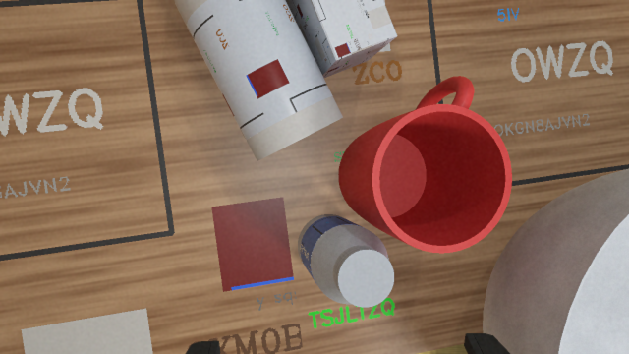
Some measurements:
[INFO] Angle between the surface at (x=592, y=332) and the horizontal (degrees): 0 degrees
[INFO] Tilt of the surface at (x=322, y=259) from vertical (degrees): 26 degrees
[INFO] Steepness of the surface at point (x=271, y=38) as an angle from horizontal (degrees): 13 degrees
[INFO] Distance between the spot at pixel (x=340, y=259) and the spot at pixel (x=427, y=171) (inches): 5.2 inches
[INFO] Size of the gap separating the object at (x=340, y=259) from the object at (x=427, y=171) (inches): 0.2 inches
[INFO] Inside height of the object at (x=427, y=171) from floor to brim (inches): 3.7 inches
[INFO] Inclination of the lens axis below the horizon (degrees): 80 degrees
